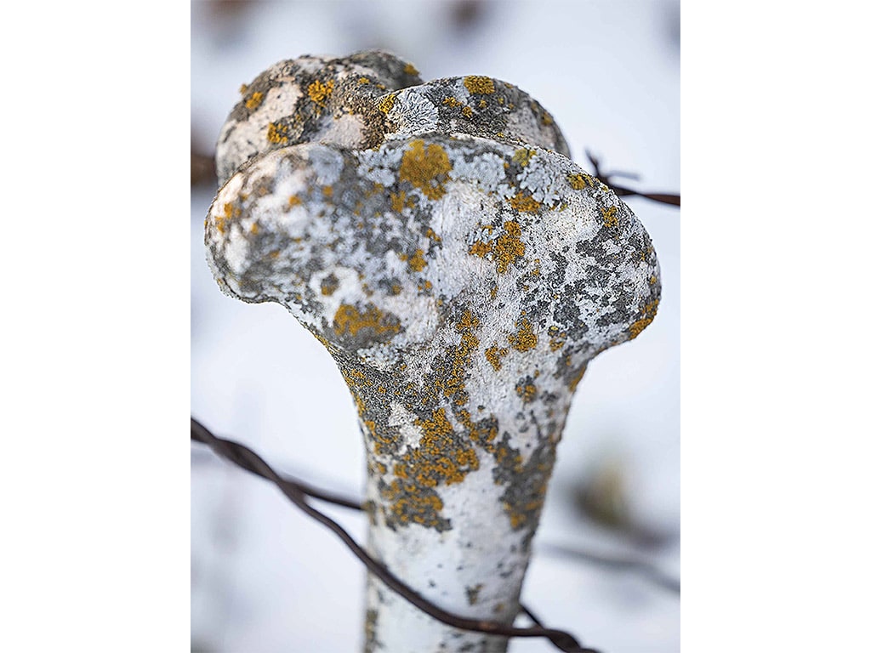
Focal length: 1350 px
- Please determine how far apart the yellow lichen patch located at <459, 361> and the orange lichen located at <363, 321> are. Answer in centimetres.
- 2.9cm.
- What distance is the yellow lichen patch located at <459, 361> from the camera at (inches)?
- 12.2in.
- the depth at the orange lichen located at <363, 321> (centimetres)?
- 29.3cm.
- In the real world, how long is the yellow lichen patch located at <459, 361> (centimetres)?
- 2.1cm.
